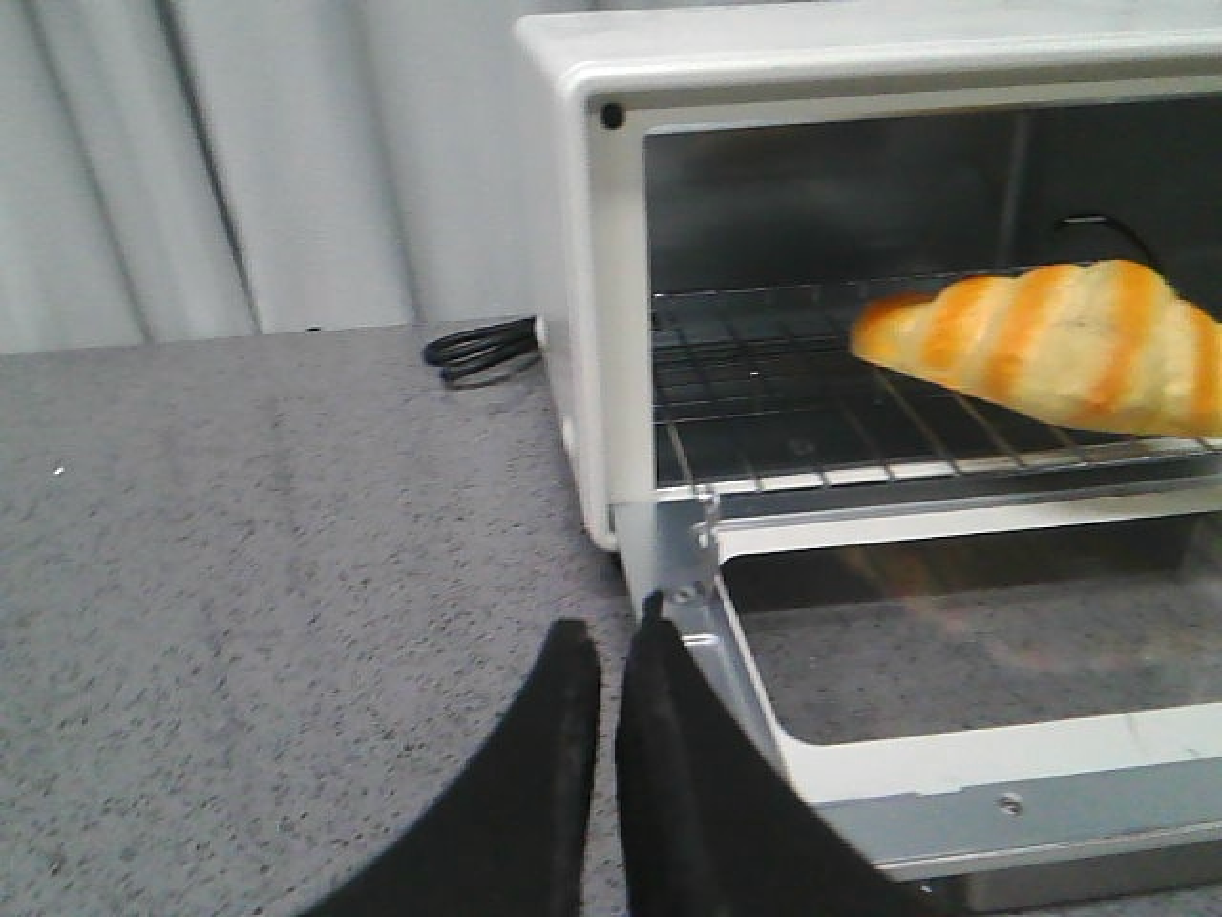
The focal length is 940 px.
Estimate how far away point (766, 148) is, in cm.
51.2
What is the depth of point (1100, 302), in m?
0.326
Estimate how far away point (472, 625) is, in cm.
36.5
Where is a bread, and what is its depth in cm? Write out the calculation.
Location: (1051, 344)
Edge pixels: (1033, 420), (1043, 265)
Size in the image = sqrt((1043 - 1033)**2 + (420 - 265)**2) = 155 px
Actual size ~ 5.9 cm
Distance = focal length * actual size / size in the image = 940 * 5.9 / 155 = 35.8 cm
